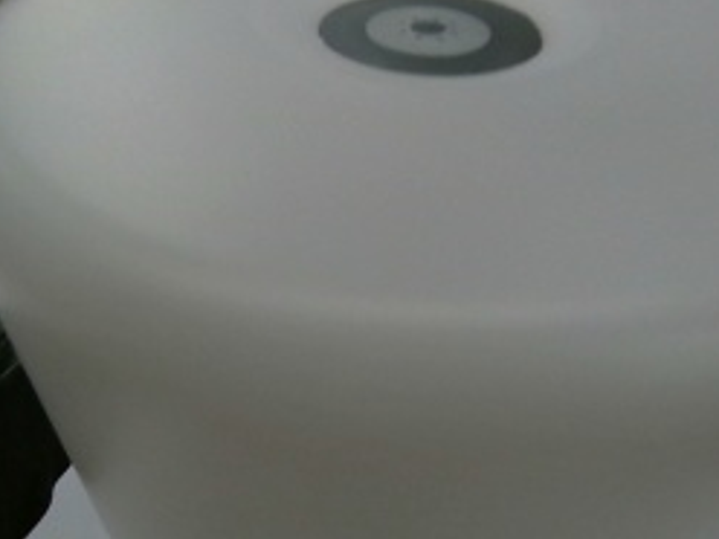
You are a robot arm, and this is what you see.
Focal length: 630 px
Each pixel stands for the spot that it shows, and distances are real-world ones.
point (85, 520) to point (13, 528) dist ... 8 cm
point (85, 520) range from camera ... 15 cm
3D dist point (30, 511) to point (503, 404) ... 6 cm
